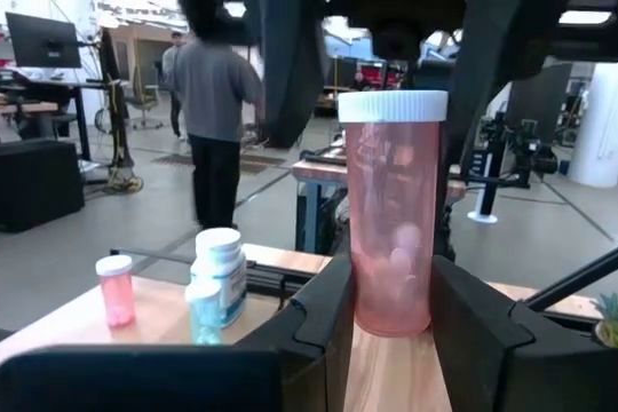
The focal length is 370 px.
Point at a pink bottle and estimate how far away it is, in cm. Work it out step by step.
Pixel: (389, 119)
Edge pixels: (393, 90), (393, 335)
Size in the image = 335 - 90 = 245 px
Physical size ~ 6.3 cm
Depth = focal length * physical size / size in the image = 370 * 6.3 / 245 = 9.5 cm
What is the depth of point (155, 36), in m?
4.707
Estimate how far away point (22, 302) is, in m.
1.850
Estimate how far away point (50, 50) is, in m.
3.216
